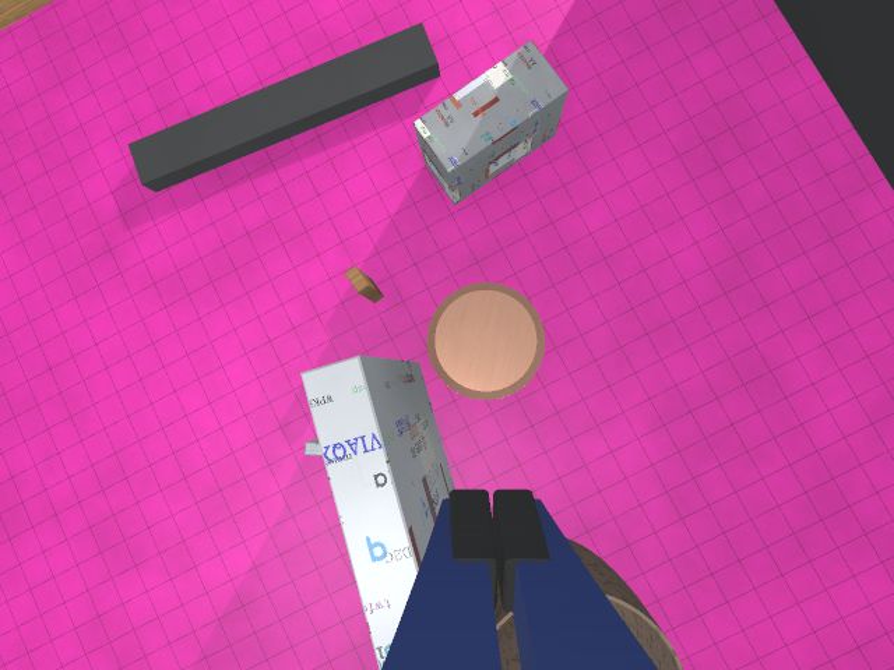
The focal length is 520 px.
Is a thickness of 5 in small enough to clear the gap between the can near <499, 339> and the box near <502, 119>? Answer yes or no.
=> no
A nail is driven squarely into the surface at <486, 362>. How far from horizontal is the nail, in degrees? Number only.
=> 90
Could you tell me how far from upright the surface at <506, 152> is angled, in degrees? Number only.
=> 0
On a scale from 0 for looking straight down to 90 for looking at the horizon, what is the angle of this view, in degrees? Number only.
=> 6
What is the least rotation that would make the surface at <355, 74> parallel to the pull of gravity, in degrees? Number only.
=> 90
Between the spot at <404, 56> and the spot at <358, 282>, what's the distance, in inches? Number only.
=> 7
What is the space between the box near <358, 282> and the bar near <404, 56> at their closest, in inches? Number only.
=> 5
